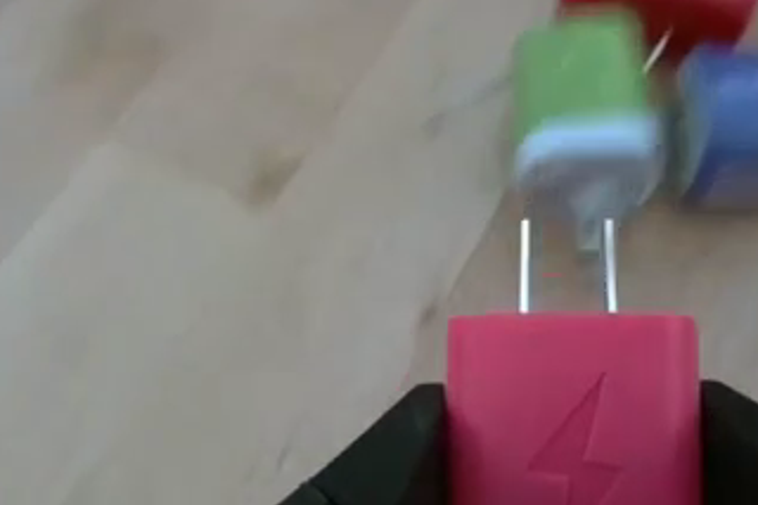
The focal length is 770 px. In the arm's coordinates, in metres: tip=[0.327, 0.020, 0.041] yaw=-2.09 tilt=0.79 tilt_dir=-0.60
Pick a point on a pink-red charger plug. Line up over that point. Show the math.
Pink-red charger plug: at (574, 468)
Spot straight below the gripper: (562, 410)
Offset right in the image ≈ -0.001 m
Offset up in the image ≈ -0.011 m
Image right, in the arm's axes = (cos(yaw), sin(yaw)) = (cos(-2.09), sin(-2.09)) = (-0.496, -0.868)
Image up, in the arm's axes = (-sin(yaw), cos(yaw)) = (0.868, -0.496)
Move = offset right × image right + offset up × image up = -0.001 × (-0.496, -0.868) + (-0.011) × (0.868, -0.496) = (-0.009, 0.006) m
New position = tip + move = (0.327, 0.020) + (-0.009, 0.006) = (0.318, 0.026) m
Distance to move = √((-0.009)² + 0.006²) = 0.011 m
Lined up before moving (within 0.02 m)? 0.011 < 0.02, so yes
